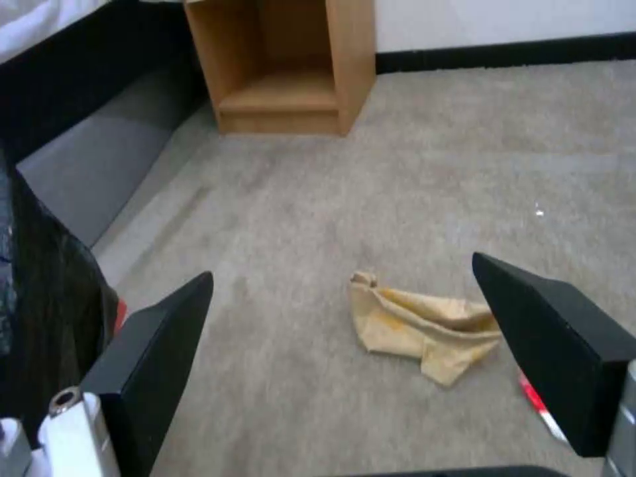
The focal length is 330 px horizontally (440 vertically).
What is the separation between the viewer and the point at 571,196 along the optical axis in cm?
54.2

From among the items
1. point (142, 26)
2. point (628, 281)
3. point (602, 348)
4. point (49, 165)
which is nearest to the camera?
point (602, 348)

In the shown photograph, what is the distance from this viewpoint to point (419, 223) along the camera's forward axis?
0.573 m

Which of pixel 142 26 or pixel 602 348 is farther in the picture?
pixel 142 26

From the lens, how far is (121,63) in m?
0.766

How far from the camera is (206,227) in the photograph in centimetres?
69.2

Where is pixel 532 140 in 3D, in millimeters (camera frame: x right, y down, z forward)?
(438, -144, 659)

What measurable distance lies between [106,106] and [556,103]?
1037 millimetres

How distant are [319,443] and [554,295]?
337mm

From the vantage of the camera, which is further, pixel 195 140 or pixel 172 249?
pixel 195 140

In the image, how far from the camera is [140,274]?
636 millimetres

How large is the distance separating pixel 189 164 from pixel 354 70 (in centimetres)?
47.7

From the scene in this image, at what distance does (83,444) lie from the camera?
0.211 feet

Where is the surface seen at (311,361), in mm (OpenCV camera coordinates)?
(-7, 128, 446)

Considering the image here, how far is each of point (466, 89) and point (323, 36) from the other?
17.59 inches

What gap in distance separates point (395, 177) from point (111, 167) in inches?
26.04

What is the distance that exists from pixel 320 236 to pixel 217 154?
433mm

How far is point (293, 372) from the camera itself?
0.441 metres

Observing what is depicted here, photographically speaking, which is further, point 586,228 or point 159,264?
point 159,264

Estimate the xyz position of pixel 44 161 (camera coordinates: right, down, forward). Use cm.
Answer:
(-52.7, -10.8, 63.2)

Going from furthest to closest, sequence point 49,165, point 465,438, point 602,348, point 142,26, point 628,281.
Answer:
point 142,26 → point 49,165 → point 628,281 → point 465,438 → point 602,348

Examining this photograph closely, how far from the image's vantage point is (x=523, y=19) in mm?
829

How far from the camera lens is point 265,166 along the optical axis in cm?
80.1
